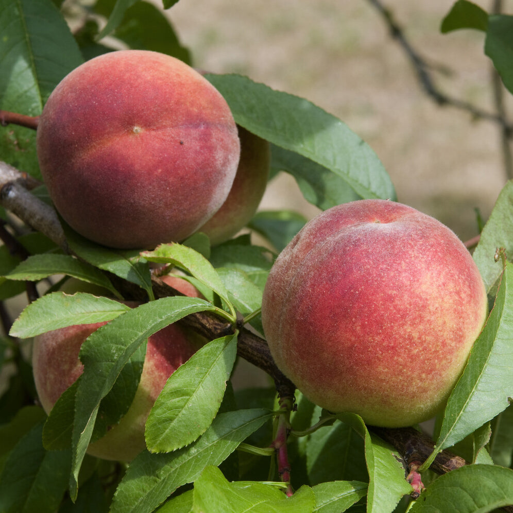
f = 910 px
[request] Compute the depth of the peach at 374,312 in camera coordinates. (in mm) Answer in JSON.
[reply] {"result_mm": 283}
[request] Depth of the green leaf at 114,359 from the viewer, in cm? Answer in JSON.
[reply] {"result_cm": 30.2}
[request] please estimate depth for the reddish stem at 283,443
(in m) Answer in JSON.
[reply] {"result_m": 0.314}
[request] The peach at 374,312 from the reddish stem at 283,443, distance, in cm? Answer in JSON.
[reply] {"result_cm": 6.3}
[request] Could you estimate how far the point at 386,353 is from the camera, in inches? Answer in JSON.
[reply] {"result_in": 11.2}
